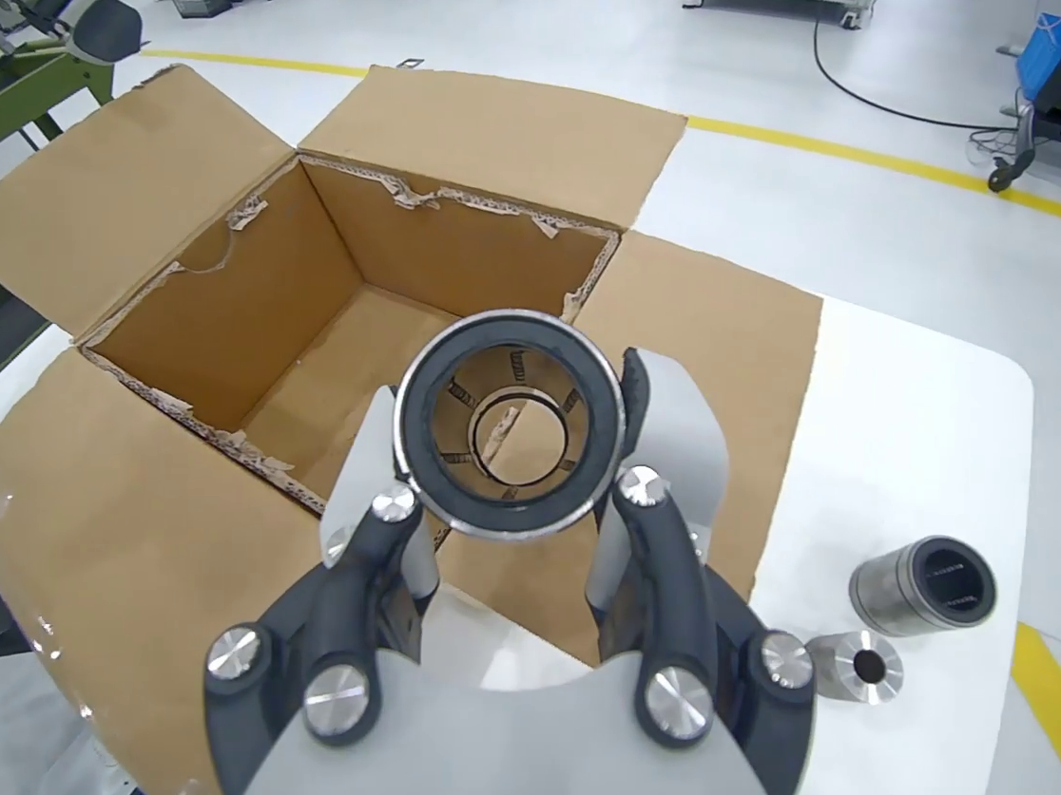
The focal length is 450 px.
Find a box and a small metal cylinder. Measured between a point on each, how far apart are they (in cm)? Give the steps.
Box: at (237, 287), depth ≈ 37.6 cm
Small metal cylinder: at (955, 576), depth ≈ 25.3 cm
Gap in the image plane ≈ 54.3 cm
Depth gap = 37.6 - 25.3 = 12.3 cm
Distance = √(gap in the image plane² + depth gap²) = √(54.3² + 12.3²) = 55.7 cm
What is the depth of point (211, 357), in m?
0.378
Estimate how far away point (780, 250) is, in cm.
131.5
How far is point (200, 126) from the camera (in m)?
0.353
